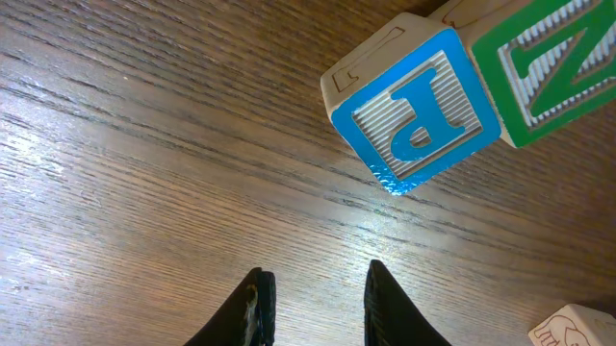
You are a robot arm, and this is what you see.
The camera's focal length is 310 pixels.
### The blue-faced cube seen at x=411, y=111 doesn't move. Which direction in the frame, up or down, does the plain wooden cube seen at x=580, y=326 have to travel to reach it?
up

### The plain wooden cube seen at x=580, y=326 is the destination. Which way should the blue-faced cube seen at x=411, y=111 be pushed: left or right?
right

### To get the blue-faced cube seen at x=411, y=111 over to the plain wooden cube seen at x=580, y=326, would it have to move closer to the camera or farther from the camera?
farther

